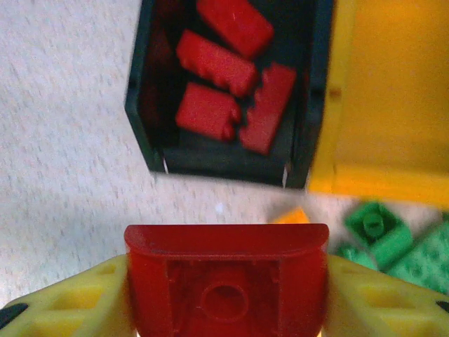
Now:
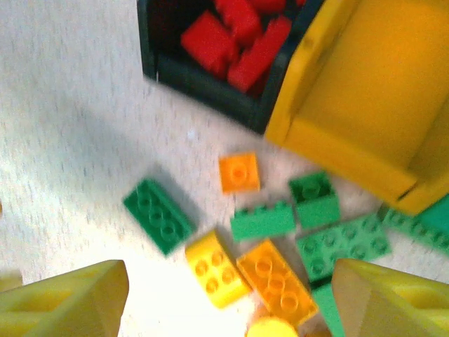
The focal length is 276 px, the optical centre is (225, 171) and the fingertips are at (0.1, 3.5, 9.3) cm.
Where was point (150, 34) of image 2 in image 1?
[148, 133]
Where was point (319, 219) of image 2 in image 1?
[394, 250]
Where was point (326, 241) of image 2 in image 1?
[412, 270]
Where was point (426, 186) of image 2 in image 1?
out of view
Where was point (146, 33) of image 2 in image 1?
[144, 134]
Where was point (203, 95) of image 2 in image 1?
[220, 170]
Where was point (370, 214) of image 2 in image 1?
[440, 223]
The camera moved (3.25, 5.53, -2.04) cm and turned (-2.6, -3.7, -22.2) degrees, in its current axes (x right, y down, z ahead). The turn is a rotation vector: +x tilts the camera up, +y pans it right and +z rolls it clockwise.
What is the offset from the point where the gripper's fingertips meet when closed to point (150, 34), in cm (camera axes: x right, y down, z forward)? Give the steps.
In image 1: (148, 133)
Lens distortion: small
With the camera's turn undone = (148, 133) rotated by (2.6, 3.7, 22.2) degrees = (188, 98)
Shift in y = 98 - 34 = 64 px
Pixels from centre = 98 - 171 = -73 px
Depth = (focal length * move down - pixels from centre * move ahead) / shift = (276 * 5.53 - (-73) * (-2.04)) / 64 = (1526.28 - 148.92) / 64 = 1377.36 / 64 = 21.5 cm
Right of the camera = (x - centre x) * depth / focal length = (150 - 225) * 21.5 / 276 = -5.8 cm
Down from the camera = (y - centre y) * depth / focal length = (34 - 171) * 21.5 / 276 = -10.7 cm
From the fingertips = (right, down, depth) - fingertips = (-5.8, -10.7, 21.5) - (0.1, 3.5, 9.3) = (-5.9, -14.2, 12.2) cm
Is that point where the fingertips would close? no
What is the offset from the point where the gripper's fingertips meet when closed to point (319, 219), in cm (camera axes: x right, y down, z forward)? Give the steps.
In image 1: (394, 250)
Lens distortion: small
With the camera's turn undone = (394, 250) rotated by (2.6, 3.7, 22.2) degrees = (374, 302)
Shift in y = 302 - 219 = 83 px
Pixels from centre = 302 - 171 = 131 px
Depth = (focal length * move down - pixels from centre * move ahead) / shift = (276 * 5.53 - 131 * (-2.04)) / 83 = (1526.28 - (-267.24)) / 83 = 1793.52 / 83 = 21.6 cm
Right of the camera = (x - centre x) * depth / focal length = (319 - 225) * 21.6 / 276 = 7.4 cm
Down from the camera = (y - centre y) * depth / focal length = (219 - 171) * 21.6 / 276 = 3.8 cm
From the fingertips = (right, down, depth) - fingertips = (7.4, 3.8, 21.6) - (0.1, 3.5, 9.3) = (7.3, 0.3, 12.3) cm
Is that point where the fingertips would close? no
